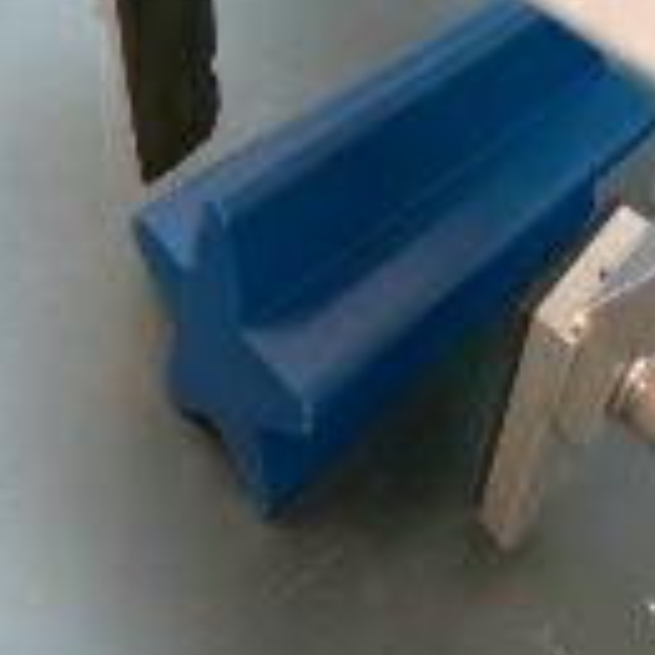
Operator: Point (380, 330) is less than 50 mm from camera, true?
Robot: Nope.
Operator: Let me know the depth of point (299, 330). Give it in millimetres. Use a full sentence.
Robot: The camera is separated from point (299, 330) by 119 mm.
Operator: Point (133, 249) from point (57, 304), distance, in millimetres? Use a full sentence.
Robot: The direct distance between point (133, 249) and point (57, 304) works out to 19 mm.
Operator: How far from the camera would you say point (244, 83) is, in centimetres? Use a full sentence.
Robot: The distance from the camera to point (244, 83) is 20.6 cm.
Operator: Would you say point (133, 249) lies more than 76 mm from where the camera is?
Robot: Yep.
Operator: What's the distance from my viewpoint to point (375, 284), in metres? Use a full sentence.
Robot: In camera coordinates, point (375, 284) has a depth of 0.127 m.
